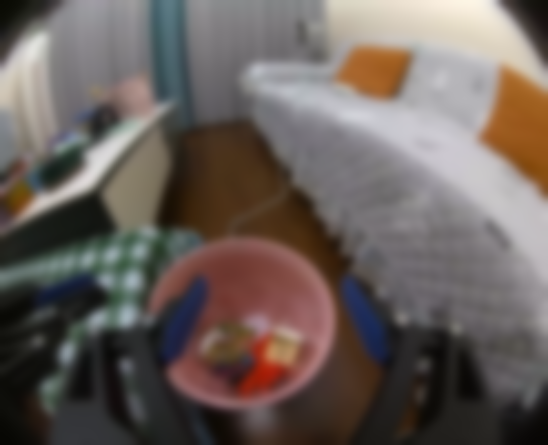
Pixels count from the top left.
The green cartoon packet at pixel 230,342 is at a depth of 33.1 cm.
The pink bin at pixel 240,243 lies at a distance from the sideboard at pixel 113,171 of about 29.5 cm.
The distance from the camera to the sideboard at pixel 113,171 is 31.5 cm.
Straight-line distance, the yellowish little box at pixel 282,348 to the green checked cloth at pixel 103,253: 35.8 cm.
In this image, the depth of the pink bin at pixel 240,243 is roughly 33.6 cm.
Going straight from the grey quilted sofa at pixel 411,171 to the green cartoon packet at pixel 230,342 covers 44.0 cm.
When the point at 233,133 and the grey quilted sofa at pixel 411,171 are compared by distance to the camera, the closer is the grey quilted sofa at pixel 411,171.
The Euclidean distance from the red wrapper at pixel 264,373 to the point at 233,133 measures 174.6 cm.
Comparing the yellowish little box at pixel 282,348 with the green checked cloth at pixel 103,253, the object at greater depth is the yellowish little box.
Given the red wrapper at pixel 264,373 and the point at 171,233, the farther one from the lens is the point at 171,233.
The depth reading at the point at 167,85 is 143.0 cm.
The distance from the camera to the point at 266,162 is 119.9 cm.
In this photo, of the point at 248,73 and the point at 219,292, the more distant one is the point at 248,73.
